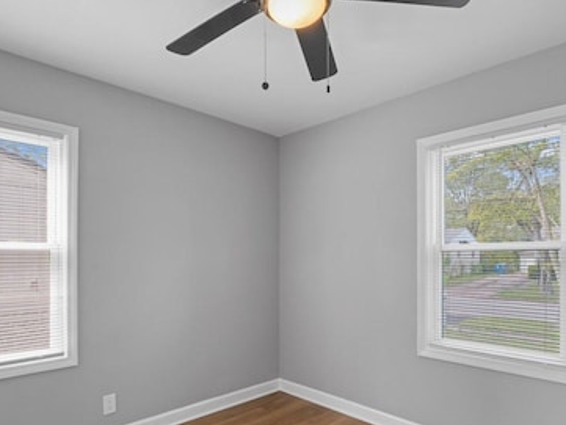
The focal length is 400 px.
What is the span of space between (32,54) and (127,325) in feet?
6.20

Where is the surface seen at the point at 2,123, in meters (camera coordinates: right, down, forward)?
(-1.71, -0.52, 2.50)

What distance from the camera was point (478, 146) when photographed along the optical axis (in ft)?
9.17

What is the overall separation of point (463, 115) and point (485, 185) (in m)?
0.52

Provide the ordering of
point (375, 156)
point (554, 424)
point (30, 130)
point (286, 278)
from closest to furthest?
point (554, 424) < point (30, 130) < point (375, 156) < point (286, 278)

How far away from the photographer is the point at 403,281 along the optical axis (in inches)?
120

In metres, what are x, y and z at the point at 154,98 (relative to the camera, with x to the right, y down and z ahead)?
(-1.01, -0.87, 3.25)

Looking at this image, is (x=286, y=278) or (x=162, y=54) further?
(x=286, y=278)

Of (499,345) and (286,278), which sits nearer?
(499,345)

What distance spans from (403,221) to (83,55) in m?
2.47

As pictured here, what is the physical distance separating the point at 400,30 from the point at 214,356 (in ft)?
9.25

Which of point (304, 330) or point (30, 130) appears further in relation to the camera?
point (304, 330)

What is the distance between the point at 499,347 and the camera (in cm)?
256

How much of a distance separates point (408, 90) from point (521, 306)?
173 centimetres

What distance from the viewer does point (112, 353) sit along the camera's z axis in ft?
9.15

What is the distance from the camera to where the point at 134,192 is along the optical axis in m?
3.05

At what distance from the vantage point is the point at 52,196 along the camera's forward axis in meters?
2.71

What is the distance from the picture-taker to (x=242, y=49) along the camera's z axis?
2532mm

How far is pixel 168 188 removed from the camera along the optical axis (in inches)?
128

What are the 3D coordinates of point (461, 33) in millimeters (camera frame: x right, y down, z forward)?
(1012, -990, 2373)

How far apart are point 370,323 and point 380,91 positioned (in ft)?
6.02

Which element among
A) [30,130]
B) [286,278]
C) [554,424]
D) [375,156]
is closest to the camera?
[554,424]

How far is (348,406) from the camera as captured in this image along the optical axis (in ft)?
10.7
